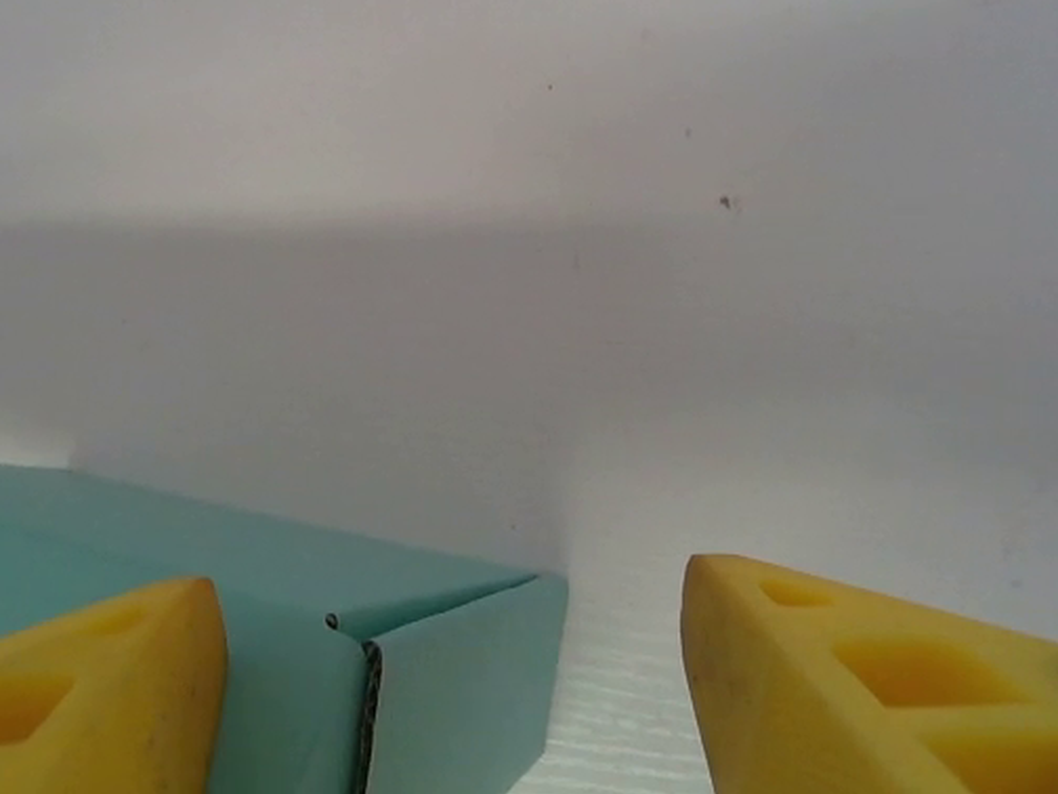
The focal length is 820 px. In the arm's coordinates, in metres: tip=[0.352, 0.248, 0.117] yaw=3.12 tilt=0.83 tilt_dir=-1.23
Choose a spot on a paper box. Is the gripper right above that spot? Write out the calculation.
Paper box: at (393, 666)
Where the gripper would land: (598, 577)
Gap right in the picture ≈ -0.010 m
Gap up in the picture ≈ -0.008 m
Picture right, in the arm's axes = (cos(yaw), sin(yaw)) = (cos(3.12), sin(3.12)) = (-1.000, 0.022)
Picture up, in the arm's axes = (-sin(yaw), cos(yaw)) = (-0.022, -1.000)
Move = gap right × picture right + gap up × picture up = -0.010 × (-1.000, 0.022) + (-0.008) × (-0.022, -1.000) = (0.010, 0.008) m
Goal = tip + move = (0.352, 0.248) + (0.010, 0.008) = (0.362, 0.256) m
Distance to move = √(0.010² + 0.008²) = 0.013 m
Lined up (within 0.02 m)? 0.013 < 0.02, so yes
